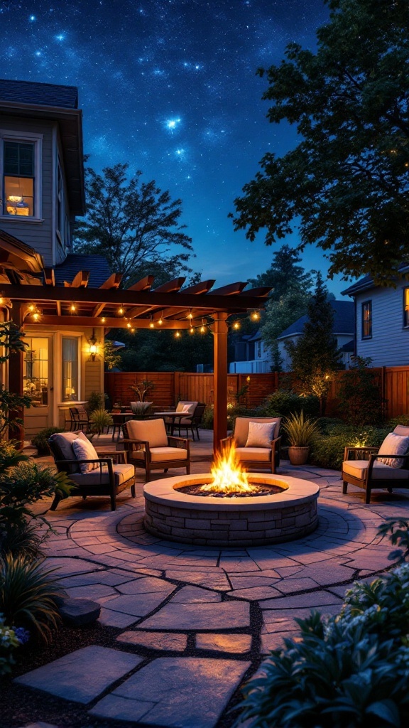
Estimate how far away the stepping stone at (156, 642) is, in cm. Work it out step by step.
Opposite edges: (116, 638), (186, 643)
Actual span ≈ 39.3 cm
Span in pixels = √((186 − 116)² + (643 − 638)²) = 70 px
Focal length ≈ 530 px
Depth = focal length × actual span / span in pixels = 530 × 39.3 / 70 = 297.6 cm
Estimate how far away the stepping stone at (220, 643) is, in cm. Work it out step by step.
Opposite edges: (195, 643), (251, 643)
Actual span ≈ 30.4 cm
Span in pixels = 251 − 195 = 56 px
Depth = focal length × actual span / span in pixels = 530 × 30.4 / 56 = 287.7 cm
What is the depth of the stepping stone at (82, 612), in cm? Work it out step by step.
Opposite edges: (59, 611), (100, 611)
Actual span ≈ 24.3 cm
Span in pixels = 100 − 59 = 41 px
Depth = focal length × actual span / span in pixels = 530 × 24.3 / 41 = 314.1 cm
